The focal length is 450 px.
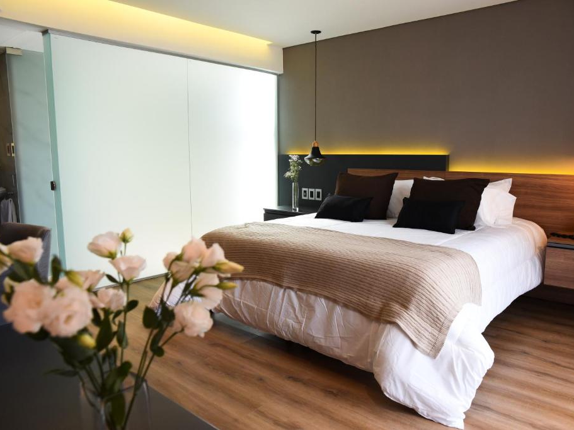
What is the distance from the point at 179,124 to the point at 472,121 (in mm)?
2753

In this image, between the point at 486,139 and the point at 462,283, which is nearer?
the point at 462,283

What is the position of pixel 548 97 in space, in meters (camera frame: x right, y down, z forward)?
(2.08, -0.94, 3.50)

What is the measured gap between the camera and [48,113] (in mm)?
3692

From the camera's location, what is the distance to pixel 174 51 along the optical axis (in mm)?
4281

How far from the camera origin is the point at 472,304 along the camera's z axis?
2.36 metres

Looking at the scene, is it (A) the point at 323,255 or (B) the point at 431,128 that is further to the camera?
(B) the point at 431,128

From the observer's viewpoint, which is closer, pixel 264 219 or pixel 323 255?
pixel 323 255

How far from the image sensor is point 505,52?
3668mm

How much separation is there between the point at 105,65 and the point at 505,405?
3848mm

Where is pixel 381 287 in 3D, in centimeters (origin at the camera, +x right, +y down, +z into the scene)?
(48, 37, 225)

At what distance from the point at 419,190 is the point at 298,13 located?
1.92 meters

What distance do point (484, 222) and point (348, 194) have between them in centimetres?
118

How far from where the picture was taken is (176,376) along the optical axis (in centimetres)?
246

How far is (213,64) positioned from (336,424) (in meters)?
3.82

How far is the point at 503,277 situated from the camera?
9.20 feet

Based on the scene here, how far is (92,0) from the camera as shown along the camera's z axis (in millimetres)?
3682

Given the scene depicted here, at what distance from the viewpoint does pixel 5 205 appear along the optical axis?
4.47 metres

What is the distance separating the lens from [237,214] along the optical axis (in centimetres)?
512

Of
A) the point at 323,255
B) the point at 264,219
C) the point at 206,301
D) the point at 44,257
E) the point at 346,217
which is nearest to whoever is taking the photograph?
the point at 206,301

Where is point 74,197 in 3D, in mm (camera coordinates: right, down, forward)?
(-1780, -148, 3797)

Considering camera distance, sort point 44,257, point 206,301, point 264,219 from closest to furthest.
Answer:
point 206,301
point 44,257
point 264,219

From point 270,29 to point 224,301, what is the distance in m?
2.90
